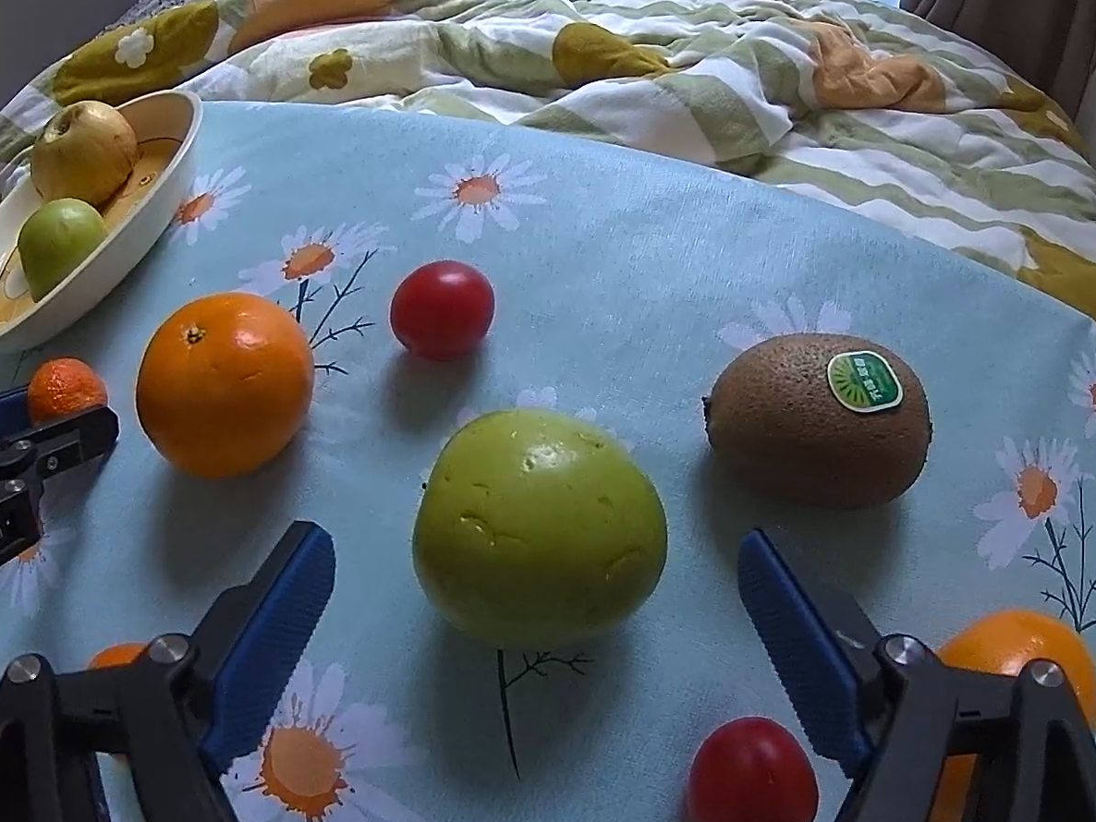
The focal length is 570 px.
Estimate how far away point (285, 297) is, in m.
0.207
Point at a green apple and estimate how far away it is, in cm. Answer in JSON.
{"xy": [538, 535], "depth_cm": 10.1}
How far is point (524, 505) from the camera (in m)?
0.103
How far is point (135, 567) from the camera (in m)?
0.151
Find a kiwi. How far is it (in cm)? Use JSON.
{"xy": [785, 431], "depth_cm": 13.0}
